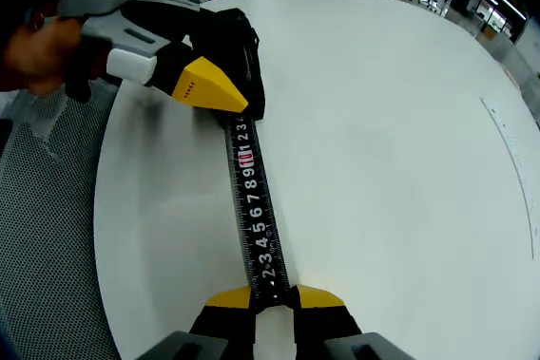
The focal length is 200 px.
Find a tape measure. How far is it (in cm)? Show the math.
Pixel: (260, 239)
Edges: (237, 215), (272, 207)
Size in the image = sqrt((272 - 237)**2 + (215 - 207)**2) = 36 px
Physical size ~ 2.3 cm
Depth = focal length * physical size / size in the image = 200 * 2.3 / 36 = 12.8 cm
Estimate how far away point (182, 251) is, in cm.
13.5
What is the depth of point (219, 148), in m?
0.158
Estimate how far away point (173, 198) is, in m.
0.147
